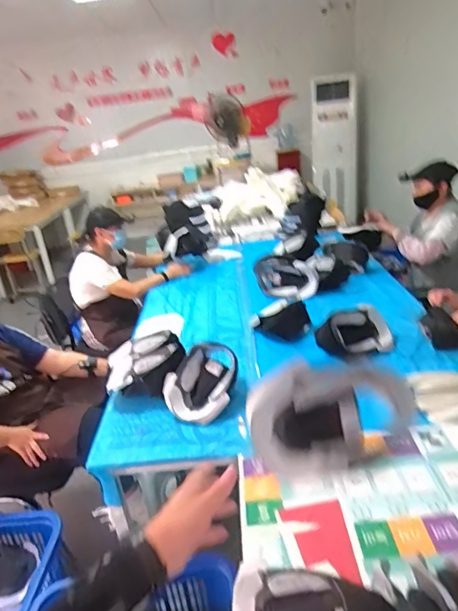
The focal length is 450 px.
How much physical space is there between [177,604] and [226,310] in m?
1.14

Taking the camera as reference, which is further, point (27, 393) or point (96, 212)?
point (96, 212)

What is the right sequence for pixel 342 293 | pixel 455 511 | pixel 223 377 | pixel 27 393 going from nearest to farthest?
pixel 455 511, pixel 223 377, pixel 27 393, pixel 342 293

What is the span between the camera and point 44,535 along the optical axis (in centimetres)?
151.6

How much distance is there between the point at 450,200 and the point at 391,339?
1.03 meters

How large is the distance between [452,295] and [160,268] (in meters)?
1.53

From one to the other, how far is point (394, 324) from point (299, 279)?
1.721 feet

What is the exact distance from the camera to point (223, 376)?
1461 millimetres

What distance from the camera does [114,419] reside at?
1.43 meters

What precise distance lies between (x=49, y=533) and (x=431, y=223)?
2185mm

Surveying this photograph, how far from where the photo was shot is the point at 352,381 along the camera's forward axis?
75.3cm

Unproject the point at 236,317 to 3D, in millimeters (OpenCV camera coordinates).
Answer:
(32, 55, 2002)

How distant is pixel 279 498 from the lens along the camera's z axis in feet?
3.47

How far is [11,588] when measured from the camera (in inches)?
58.22

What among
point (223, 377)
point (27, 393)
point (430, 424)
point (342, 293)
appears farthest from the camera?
point (342, 293)

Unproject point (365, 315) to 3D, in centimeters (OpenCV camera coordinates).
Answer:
(49.9, 3.6, 164.6)

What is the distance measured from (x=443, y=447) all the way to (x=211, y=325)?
102.1 cm

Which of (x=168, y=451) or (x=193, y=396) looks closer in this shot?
(x=168, y=451)

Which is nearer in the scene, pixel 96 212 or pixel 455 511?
pixel 455 511

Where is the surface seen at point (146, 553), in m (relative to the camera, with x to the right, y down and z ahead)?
(-0.090, 0.270, 0.490)

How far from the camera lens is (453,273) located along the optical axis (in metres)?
2.45

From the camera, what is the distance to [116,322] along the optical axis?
2474 millimetres

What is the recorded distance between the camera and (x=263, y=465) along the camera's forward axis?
115.5 cm
